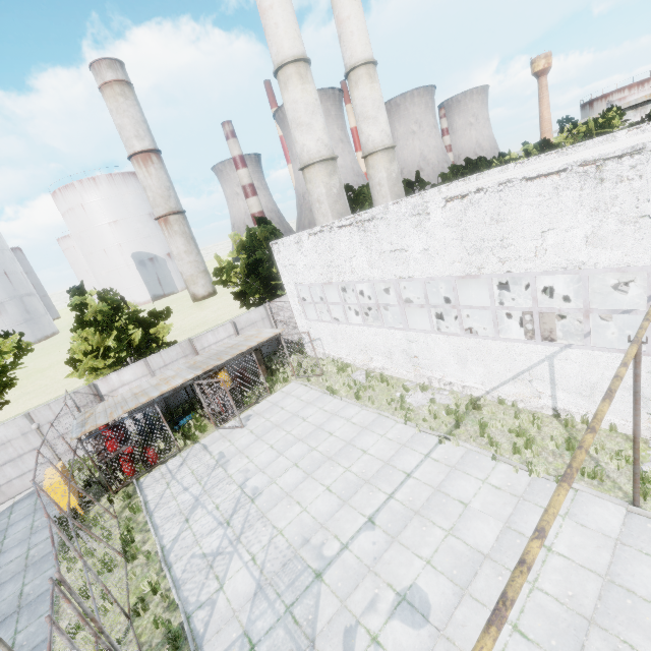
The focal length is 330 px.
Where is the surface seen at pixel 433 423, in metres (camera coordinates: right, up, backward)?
(4.20, -3.81, -12.62)

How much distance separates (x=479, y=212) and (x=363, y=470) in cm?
944

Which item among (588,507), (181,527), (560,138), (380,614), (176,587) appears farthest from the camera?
(560,138)

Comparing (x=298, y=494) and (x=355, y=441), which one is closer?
(x=298, y=494)

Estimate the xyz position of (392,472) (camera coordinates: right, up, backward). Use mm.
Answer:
(2252, -4967, -11000)

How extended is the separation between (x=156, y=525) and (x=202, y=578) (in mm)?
3622

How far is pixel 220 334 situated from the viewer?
22.3 meters

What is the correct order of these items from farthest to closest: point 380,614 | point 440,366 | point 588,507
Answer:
point 440,366
point 588,507
point 380,614

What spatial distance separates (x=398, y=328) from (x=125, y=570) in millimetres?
13318

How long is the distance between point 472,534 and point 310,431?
24.8 feet

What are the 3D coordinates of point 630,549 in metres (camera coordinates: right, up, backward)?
(6.66, -4.90, -7.11)

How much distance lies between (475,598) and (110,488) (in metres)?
14.6

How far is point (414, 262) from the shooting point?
12.9 meters

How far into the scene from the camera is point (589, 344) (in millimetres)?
9555

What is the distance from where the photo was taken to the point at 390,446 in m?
12.2

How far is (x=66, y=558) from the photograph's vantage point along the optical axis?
38.2 feet

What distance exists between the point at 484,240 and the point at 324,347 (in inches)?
478

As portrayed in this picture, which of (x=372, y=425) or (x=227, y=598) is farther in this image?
(x=372, y=425)

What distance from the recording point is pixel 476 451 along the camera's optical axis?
10773 millimetres

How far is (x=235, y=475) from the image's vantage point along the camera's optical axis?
13180 millimetres

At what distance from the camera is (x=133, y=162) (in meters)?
58.0

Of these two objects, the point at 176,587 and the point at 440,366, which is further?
the point at 440,366

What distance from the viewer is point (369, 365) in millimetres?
17953
